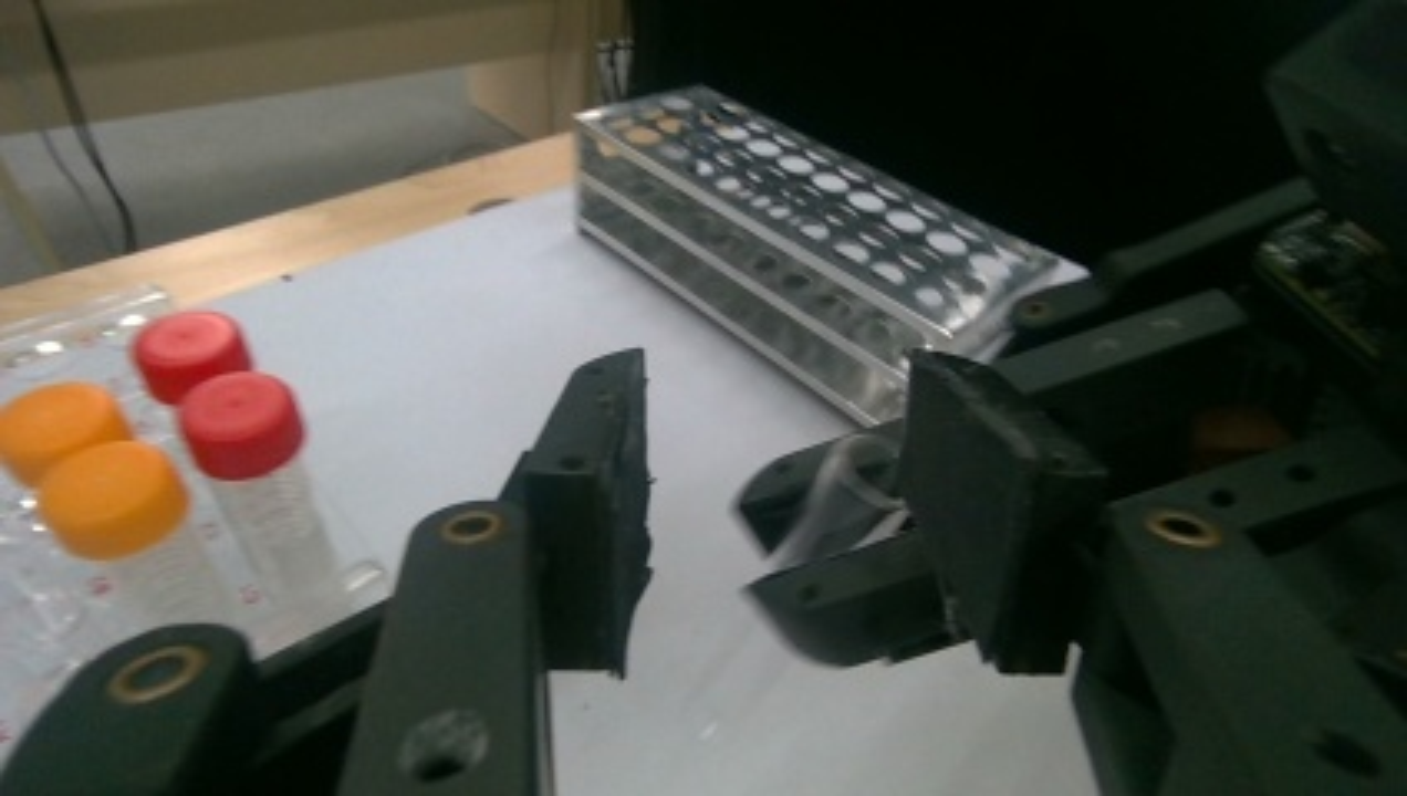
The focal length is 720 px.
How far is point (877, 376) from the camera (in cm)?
32.0
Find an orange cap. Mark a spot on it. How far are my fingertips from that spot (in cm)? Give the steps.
Where the fingertips would meet: pixel (767, 411), depth ≈ 11.2 cm
Orange cap: pixel (114, 499), depth ≈ 13.0 cm
Ahead = object depth − fingertip depth = 13.0 − 11.2 = 1.8 cm
Right of the fingertips ≈ -11.7 cm
Down from the fingertips ≈ 1.6 cm
Straight-line distance = √(ahead² + right² + down²) = √(1.8² + (-11.7)² + 1.6²) = 11.9 cm
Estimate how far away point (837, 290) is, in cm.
33.1
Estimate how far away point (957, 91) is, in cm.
97.7
